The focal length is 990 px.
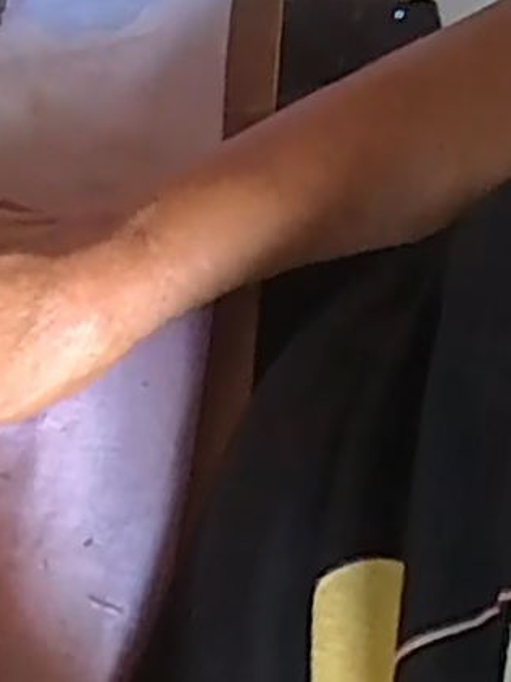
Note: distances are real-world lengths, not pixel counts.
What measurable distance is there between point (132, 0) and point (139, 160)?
0.09m

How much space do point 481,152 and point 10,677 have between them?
0.765 ft

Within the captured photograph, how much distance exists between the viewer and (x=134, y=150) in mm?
396

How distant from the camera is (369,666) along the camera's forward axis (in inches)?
9.71

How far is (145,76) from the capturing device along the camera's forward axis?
409mm

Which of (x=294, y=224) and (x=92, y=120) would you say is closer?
(x=294, y=224)

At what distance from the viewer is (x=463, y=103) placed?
0.34m

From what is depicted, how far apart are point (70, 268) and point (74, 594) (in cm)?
11.1

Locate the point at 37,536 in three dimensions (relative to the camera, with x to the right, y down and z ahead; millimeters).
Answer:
(-76, 66, 354)

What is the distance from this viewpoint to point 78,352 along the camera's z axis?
0.33 metres

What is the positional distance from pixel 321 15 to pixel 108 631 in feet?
1.93

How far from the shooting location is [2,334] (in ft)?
1.07

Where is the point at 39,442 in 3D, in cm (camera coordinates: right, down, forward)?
(-7.8, 3.5, 36.5)

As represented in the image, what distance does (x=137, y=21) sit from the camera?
0.42 m

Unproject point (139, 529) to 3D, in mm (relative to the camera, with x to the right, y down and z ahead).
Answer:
(-41, 64, 362)

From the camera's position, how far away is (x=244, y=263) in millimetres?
339

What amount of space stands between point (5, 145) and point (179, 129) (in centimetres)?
7.5

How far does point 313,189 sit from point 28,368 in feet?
0.37

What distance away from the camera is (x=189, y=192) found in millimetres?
333
